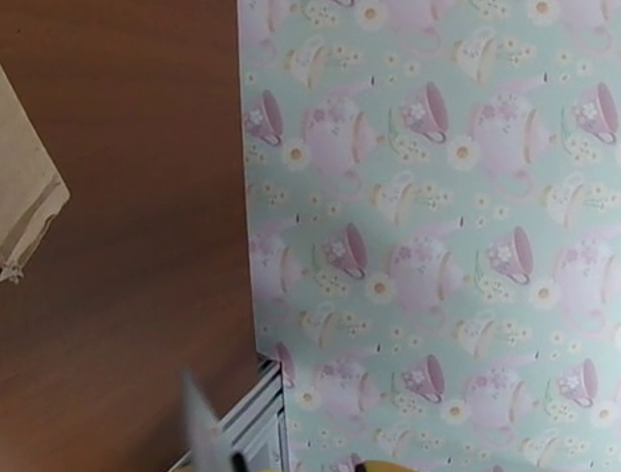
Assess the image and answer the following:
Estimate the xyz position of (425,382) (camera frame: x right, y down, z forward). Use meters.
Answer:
(0.144, 0.186, 0.681)

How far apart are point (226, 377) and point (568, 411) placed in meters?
0.424

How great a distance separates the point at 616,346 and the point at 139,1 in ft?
2.079

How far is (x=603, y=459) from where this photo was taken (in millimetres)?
620

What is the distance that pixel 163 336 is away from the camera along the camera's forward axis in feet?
1.598

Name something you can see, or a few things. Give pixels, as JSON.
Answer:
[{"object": "thin grey blade", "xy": [206, 436]}]

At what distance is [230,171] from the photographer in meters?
0.592

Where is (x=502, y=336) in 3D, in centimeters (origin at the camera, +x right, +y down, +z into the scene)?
(22.9, 12.2, 63.8)

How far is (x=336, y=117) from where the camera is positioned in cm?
65.1

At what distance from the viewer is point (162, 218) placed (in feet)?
1.567

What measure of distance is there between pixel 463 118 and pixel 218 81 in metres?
0.272

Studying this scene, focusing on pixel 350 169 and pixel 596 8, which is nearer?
pixel 596 8

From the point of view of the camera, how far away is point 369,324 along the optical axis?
688mm

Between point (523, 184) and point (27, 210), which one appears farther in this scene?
point (523, 184)

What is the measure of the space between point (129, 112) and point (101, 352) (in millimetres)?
190

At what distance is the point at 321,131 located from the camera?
25.98 inches

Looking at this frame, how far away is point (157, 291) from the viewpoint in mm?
474

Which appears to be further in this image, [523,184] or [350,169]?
[350,169]
